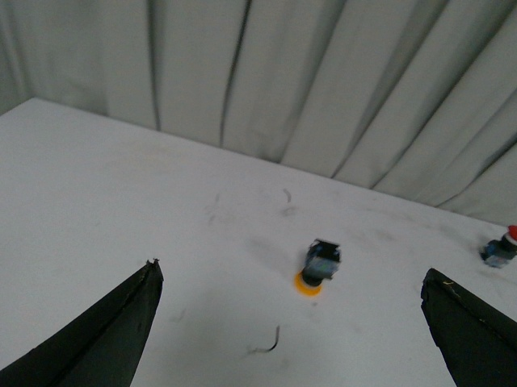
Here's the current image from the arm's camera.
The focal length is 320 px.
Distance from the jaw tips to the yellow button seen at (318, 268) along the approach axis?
0.22 meters
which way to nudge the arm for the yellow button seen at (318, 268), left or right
right
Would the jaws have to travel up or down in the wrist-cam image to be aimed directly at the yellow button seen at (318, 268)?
down
